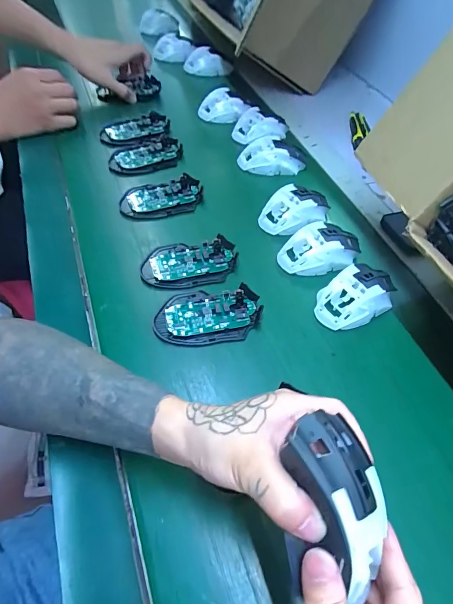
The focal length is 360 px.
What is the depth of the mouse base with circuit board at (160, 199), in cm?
51.6
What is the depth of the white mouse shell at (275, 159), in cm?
60.1
